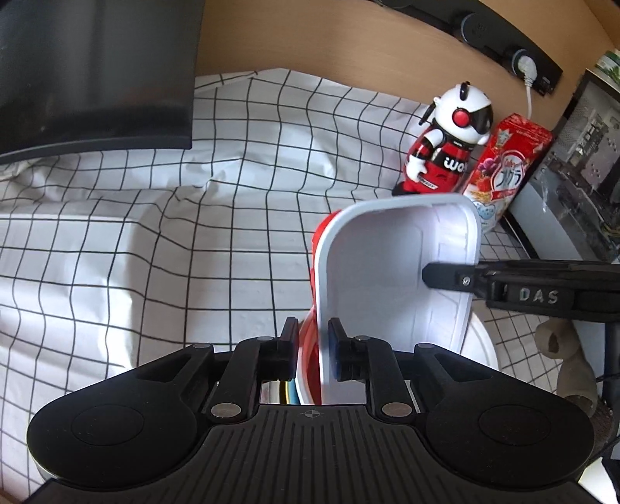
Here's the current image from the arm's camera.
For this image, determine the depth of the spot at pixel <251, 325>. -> 29.5 centimeters
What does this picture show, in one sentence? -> It shows a black robotic gripper in front of some plastic containers on a grid-patterned white cloth, with a figurine and a red packet behind them.
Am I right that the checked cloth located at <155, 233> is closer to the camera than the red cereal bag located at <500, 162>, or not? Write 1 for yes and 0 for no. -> 1
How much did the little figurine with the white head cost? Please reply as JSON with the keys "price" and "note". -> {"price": null, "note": "The photo doesn't show what the figurine cost, so I can't tell."}
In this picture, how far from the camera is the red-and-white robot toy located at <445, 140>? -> 37.0 centimeters
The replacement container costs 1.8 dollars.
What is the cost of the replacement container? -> 1.8 dollars
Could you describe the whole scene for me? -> A black two-jawed gripper reaches over a surface draped in a white cloth with a dark grid pattern, where white and colored plastic containers are gathered near its fingers. Behind them stand a red, white and black figurine and a red printed packet. There is a dark screen at the upper left, a wooden panel with a black power strip at the back, and another black arm-like part coming in from the right.
